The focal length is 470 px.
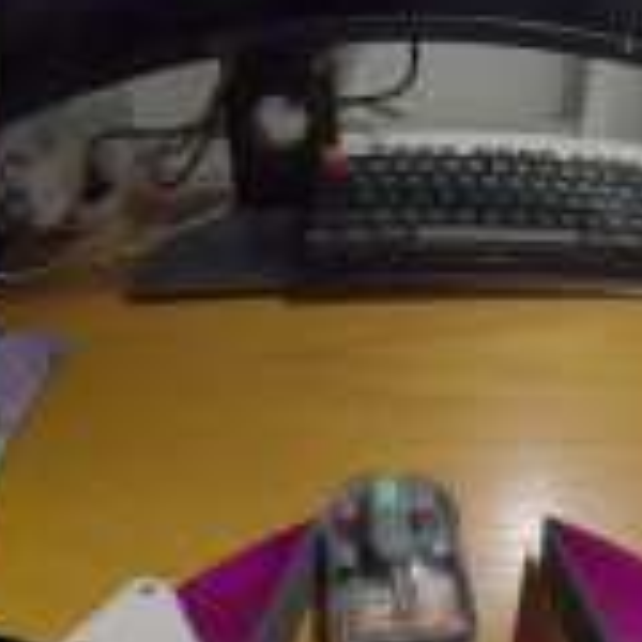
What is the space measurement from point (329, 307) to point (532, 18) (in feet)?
0.80

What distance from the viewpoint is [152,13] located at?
254 millimetres

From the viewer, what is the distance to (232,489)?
0.766ft

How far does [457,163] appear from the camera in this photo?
0.35 m

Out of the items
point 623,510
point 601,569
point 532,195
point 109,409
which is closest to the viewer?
point 601,569

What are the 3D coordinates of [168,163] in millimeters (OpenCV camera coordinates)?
(-202, -197, 549)

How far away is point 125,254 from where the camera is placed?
1.468ft

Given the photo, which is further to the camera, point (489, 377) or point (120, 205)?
point (120, 205)

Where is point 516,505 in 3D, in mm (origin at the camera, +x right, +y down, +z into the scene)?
(92, 90, 201)

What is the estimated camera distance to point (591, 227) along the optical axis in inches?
11.70

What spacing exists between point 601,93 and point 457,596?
0.52 m

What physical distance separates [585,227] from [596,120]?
0.777 ft

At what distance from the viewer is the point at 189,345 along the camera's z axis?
328 mm

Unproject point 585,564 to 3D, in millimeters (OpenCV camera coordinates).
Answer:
(71, 69, 103)

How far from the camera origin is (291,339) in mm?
318

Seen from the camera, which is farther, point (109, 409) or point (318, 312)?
point (318, 312)

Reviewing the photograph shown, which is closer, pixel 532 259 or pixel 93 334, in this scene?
pixel 532 259

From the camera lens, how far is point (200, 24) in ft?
0.85

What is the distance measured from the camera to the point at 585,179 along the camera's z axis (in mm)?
331

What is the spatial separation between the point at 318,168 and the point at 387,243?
108mm

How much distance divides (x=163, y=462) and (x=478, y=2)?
0.33 m

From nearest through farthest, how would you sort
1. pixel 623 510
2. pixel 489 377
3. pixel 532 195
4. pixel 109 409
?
pixel 623 510 → pixel 489 377 → pixel 109 409 → pixel 532 195

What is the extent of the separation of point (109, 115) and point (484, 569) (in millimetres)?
613
